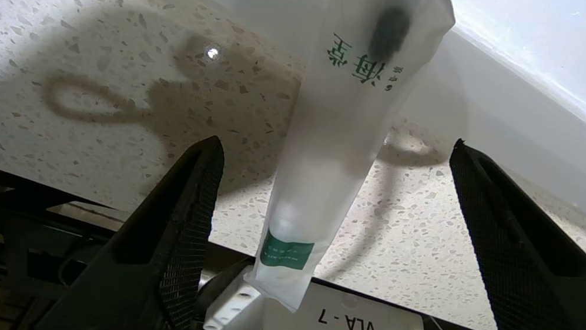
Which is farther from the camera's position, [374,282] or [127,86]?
[374,282]

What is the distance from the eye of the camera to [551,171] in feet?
0.726

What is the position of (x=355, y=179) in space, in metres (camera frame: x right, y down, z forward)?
(0.025, 0.006, 0.154)

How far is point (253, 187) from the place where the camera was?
0.615 feet

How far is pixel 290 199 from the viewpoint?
0.171 m

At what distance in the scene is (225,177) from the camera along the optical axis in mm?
183

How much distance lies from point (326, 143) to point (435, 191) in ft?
0.221

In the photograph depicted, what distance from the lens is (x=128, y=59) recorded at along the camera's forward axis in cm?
14.0

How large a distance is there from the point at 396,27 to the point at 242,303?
0.989ft

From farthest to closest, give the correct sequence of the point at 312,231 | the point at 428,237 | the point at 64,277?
1. the point at 64,277
2. the point at 428,237
3. the point at 312,231

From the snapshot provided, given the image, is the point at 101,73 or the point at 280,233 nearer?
the point at 101,73

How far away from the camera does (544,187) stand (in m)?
0.200

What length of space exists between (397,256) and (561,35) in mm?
186

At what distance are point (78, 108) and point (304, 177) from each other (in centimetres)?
9.6

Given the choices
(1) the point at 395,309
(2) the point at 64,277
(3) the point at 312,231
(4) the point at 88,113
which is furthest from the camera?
(1) the point at 395,309

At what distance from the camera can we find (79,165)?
18.6 cm

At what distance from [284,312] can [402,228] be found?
0.159 metres

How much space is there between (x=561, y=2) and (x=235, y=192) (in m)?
0.233

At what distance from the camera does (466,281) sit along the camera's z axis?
23.8 centimetres

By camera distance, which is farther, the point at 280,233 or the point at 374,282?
the point at 374,282

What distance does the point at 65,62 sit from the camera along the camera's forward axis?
14.3cm

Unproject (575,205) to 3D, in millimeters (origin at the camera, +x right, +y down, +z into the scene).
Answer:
(158, 22, 207)

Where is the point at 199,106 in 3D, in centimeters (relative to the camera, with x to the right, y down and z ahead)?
(-3.6, -2.3, 15.3)
